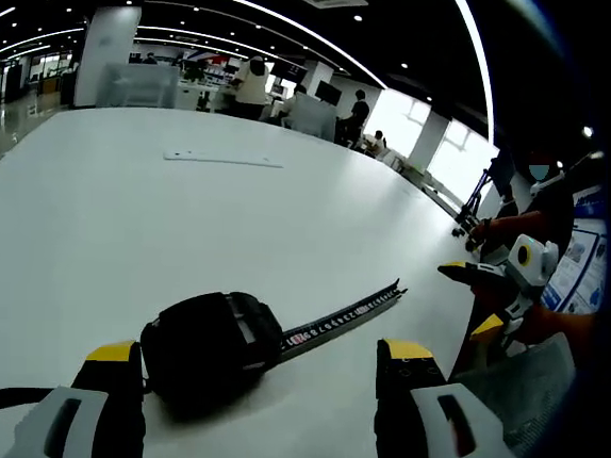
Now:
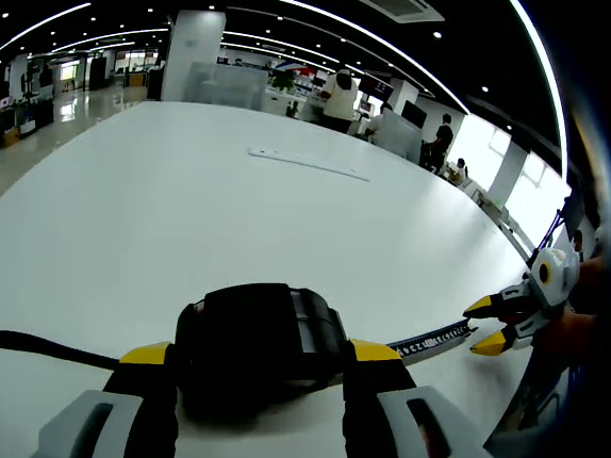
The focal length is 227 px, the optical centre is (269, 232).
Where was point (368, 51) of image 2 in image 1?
[284, 36]
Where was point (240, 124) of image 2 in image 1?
[154, 125]
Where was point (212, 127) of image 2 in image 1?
[128, 133]
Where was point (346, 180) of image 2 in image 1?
[262, 170]
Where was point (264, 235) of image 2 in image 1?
[192, 240]
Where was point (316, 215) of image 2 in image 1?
[237, 211]
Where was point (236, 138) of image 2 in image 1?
[152, 143]
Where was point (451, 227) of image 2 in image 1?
[371, 199]
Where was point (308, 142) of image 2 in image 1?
[222, 135]
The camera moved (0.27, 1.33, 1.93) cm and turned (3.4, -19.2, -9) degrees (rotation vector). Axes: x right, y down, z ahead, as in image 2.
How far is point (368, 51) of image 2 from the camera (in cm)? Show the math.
Same point in image 1: (284, 36)
Lens distortion: too large to triangulate
Depth ≈ 397.7 cm
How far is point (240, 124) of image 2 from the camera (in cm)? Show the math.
Same point in image 1: (154, 125)
Lens distortion: too large to triangulate
Depth ≈ 58.8 cm
